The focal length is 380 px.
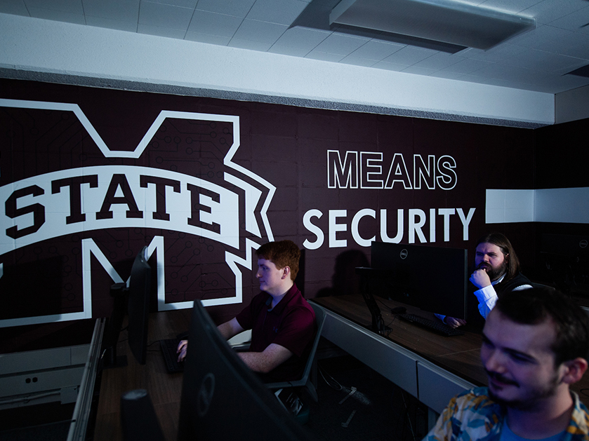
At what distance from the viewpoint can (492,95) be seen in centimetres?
411

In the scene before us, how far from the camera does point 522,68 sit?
3.60 meters

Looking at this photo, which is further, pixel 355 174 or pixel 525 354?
pixel 355 174

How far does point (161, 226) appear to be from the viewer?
9.76 feet

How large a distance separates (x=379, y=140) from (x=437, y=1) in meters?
1.56

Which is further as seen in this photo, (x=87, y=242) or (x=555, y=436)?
(x=87, y=242)

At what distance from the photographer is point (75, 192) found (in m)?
2.72

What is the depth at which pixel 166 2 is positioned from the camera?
2.30 meters

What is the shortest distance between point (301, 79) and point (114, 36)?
1.49m

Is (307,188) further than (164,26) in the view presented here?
Yes

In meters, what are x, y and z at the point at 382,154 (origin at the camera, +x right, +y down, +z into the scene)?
(0.86, -0.65, 3.80)

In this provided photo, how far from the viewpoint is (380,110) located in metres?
3.72

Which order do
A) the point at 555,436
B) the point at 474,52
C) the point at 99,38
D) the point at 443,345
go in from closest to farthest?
the point at 555,436
the point at 443,345
the point at 99,38
the point at 474,52

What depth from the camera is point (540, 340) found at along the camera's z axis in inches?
37.0

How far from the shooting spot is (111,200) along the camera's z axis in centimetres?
282

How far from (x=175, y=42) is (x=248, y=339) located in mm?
2441

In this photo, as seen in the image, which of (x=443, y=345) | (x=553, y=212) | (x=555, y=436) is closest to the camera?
(x=555, y=436)

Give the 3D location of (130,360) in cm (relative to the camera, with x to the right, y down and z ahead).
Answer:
(-82, 69, 184)

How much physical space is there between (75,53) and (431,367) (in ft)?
9.73

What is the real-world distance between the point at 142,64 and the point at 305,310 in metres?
2.14

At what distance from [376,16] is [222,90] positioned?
4.13ft

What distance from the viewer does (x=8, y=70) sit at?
243 cm

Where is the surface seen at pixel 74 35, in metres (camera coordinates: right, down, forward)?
(-1.52, -1.28, 2.54)
